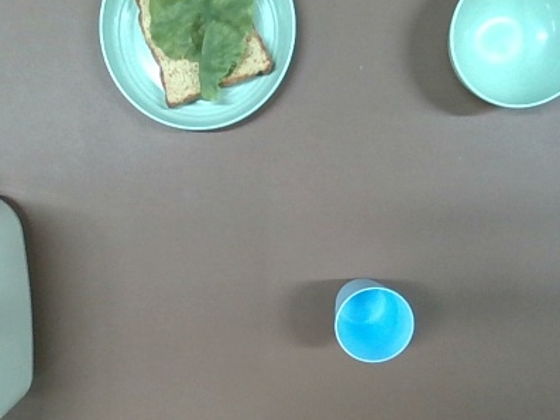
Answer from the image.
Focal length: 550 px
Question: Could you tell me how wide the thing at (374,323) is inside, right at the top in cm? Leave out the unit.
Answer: 6.9

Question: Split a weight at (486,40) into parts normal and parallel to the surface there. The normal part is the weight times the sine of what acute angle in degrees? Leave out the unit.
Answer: 83

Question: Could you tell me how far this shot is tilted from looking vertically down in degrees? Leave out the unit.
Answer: 6

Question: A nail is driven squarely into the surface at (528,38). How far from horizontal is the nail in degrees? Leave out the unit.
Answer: 73

